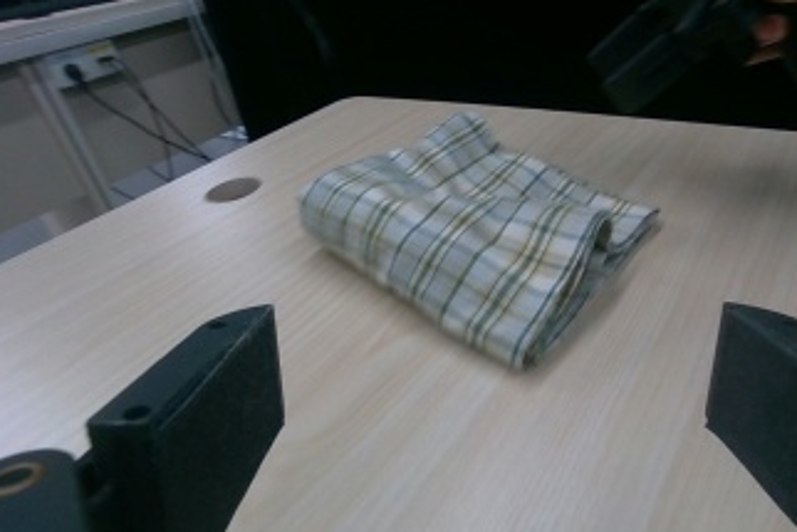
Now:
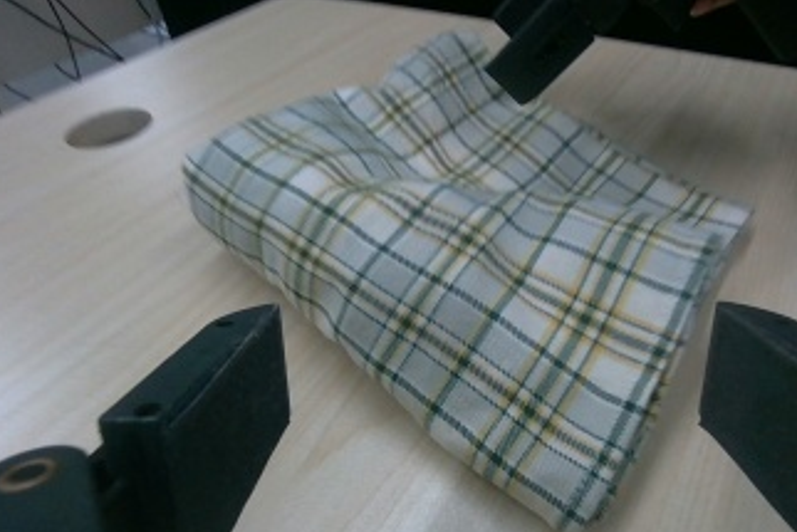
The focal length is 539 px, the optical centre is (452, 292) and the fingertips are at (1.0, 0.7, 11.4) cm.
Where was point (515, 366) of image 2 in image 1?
[488, 281]
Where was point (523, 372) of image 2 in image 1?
[492, 284]
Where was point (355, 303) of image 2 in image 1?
[399, 258]
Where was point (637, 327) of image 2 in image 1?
[556, 258]
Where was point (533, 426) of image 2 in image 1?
[497, 311]
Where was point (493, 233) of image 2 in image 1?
[478, 217]
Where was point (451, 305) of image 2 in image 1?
[453, 254]
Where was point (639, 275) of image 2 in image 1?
[559, 232]
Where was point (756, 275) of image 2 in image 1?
[658, 249]
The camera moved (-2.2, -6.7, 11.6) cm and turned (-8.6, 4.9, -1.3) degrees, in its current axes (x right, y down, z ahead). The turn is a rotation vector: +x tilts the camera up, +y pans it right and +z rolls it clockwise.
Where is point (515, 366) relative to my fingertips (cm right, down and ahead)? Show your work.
Match in image 1: (488, 281)
Lens distortion: small
Without the rotation = (488, 281) rotated by (8.6, -4.9, 1.3) degrees = (443, 200)
Disparity in y = 200 - 366 = -166 px
Pixels from centre = 200 - 292 = -92 px
Depth = (focal length * move down - pixels from centre * move ahead) / disparity = (539 * (-6.7) - (-92) * 11.6) / (-166) = (-3611.3 - (-1067.2)) / (-166) = -2544.1 / (-166) = 15.3 cm
Right of the camera = (x - centre x) * depth / focal length = (515 - 452) * 15.3 / 539 = 1.8 cm
Down from the camera = (y - centre y) * depth / focal length = (366 - 292) * 15.3 / 539 = 2.1 cm
From the fingertips = (right, down, depth) - fingertips = (1.8, 2.1, 15.3) - (1.0, 0.7, 11.4) = (0.8, 1.4, 3.9) cm
Is that point where the fingertips would close? no
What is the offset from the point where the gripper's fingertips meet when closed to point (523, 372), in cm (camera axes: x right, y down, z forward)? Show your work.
Match in image 1: (492, 284)
Lens distortion: small
Without the rotation = (492, 284) rotated by (8.6, -4.9, 1.3) degrees = (447, 203)
Disparity in y = 203 - 372 = -169 px
Pixels from centre = 203 - 292 = -89 px
Depth = (focal length * move down - pixels from centre * move ahead) / disparity = (539 * (-6.7) - (-89) * 11.6) / (-169) = (-3611.3 - (-1032.4)) / (-169) = -2578.9 / (-169) = 15.3 cm
Right of the camera = (x - centre x) * depth / focal length = (523 - 452) * 15.3 / 539 = 2.0 cm
Down from the camera = (y - centre y) * depth / focal length = (372 - 292) * 15.3 / 539 = 2.3 cm
From the fingertips = (right, down, depth) - fingertips = (2.0, 2.3, 15.3) - (1.0, 0.7, 11.4) = (1.0, 1.6, 3.9) cm
Is that point where the fingertips would close? no
